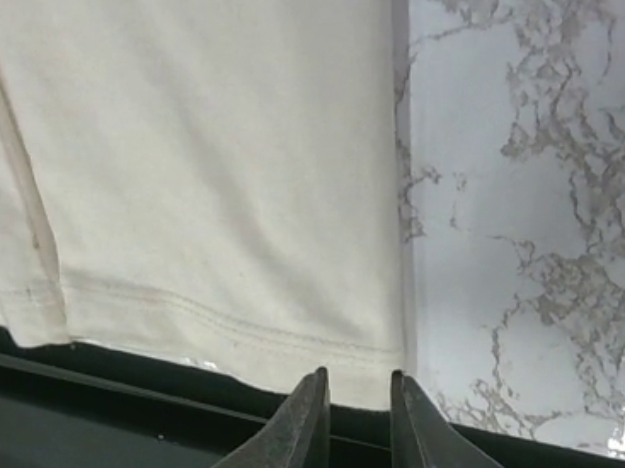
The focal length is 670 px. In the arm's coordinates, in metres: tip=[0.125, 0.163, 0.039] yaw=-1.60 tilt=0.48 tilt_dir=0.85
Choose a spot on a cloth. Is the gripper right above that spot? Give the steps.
Cloth: at (109, 99)
Where the gripper would land: (402, 315)
Offset right in the picture ~ -0.078 m
Offset up in the picture ~ 0.049 m
Picture right, in the arm's axes = (cos(yaw), sin(yaw)) = (cos(-1.60), sin(-1.60)) = (-0.029, -1.000)
Picture up, in the arm's axes = (-sin(yaw), cos(yaw)) = (1.000, -0.029)
Move = offset right * picture right + offset up * picture up = -0.078 * (-0.029, -1.000) + 0.049 * (1.000, -0.029) = (0.051, 0.077) m
New position = tip + move = (0.125, 0.163) + (0.051, 0.077) = (0.176, 0.240) m
Distance to move = sqrt(0.051**2 + 0.077**2) = 0.092 m
Lined up (within 0.02 m)? 0.092 >= 0.02, so no
